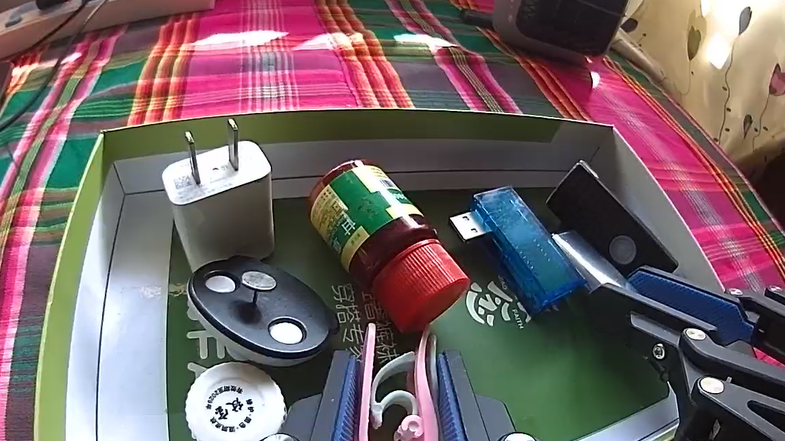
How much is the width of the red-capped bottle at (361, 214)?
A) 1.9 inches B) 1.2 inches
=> B
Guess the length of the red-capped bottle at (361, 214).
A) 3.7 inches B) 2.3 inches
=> B
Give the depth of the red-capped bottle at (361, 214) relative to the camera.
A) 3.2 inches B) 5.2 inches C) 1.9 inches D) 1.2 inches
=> B
